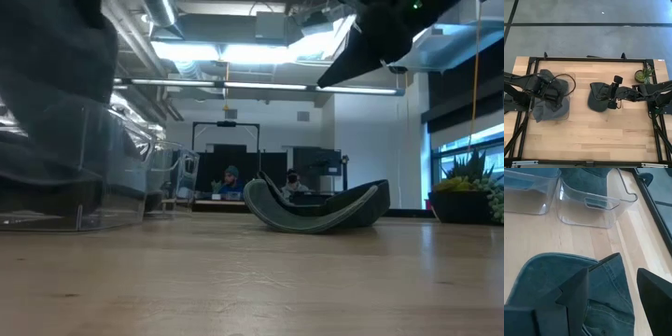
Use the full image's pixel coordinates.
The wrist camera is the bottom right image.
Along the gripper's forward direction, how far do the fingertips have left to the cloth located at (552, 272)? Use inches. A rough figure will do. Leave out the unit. 5
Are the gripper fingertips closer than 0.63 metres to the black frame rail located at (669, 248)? yes
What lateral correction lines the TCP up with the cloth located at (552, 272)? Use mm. 87 to the left
